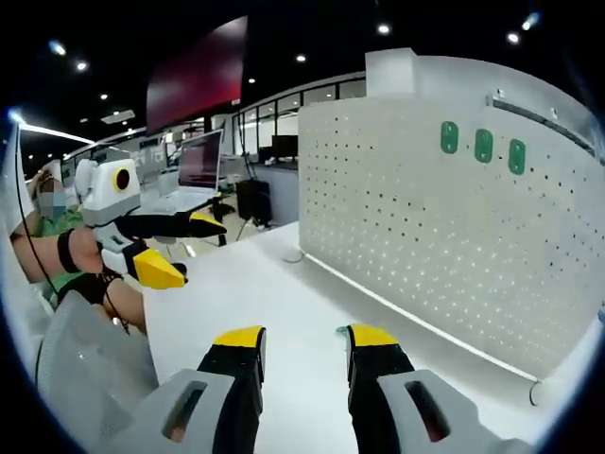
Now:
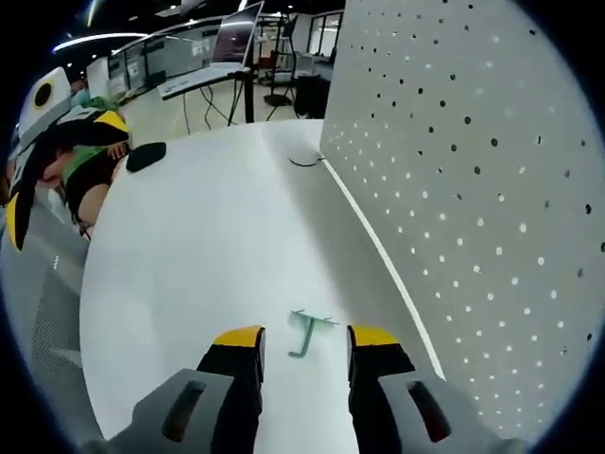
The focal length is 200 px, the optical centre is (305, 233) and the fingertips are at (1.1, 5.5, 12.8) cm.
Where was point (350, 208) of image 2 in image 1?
[344, 281]
